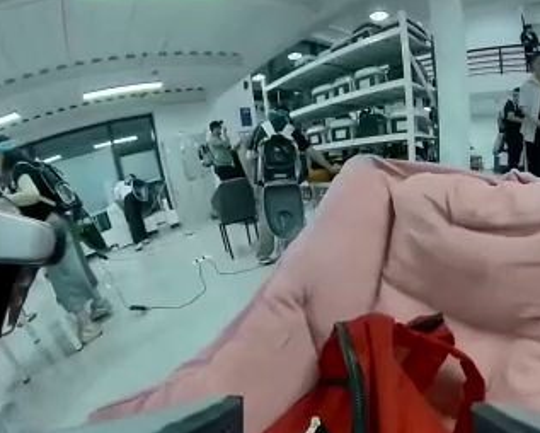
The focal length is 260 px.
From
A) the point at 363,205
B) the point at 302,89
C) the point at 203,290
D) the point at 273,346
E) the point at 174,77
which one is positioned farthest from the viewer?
the point at 174,77

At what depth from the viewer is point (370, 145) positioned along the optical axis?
238.0 cm

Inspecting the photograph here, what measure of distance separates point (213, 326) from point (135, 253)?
10.274 ft

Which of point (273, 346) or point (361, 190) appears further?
point (361, 190)

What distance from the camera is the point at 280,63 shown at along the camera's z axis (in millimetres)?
4705

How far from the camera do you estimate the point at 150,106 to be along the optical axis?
5282 mm

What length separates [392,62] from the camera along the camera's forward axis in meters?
2.059

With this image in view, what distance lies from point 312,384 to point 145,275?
10.111 feet

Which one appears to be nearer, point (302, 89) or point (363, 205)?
point (363, 205)

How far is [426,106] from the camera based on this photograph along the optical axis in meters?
2.035

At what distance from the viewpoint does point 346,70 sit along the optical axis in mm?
2622

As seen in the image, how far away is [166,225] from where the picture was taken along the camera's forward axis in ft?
17.879

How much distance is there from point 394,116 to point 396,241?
2.203 m

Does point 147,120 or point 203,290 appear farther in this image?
point 147,120

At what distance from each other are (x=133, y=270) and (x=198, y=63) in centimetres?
321.8

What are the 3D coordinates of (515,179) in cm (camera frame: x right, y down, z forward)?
(33.9, -7.5, 27.0)

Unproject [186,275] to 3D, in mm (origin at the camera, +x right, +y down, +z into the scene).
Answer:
(-879, 576, 2693)

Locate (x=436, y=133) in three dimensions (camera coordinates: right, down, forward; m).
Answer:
(1.448, -0.832, 2.049)

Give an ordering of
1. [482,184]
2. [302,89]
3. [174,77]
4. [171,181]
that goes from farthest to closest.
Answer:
[171,181] > [174,77] > [302,89] > [482,184]

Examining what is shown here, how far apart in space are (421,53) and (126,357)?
3312mm

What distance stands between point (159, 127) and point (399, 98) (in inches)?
183.29

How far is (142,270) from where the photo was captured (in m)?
3.227

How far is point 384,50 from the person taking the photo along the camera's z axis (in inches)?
81.58
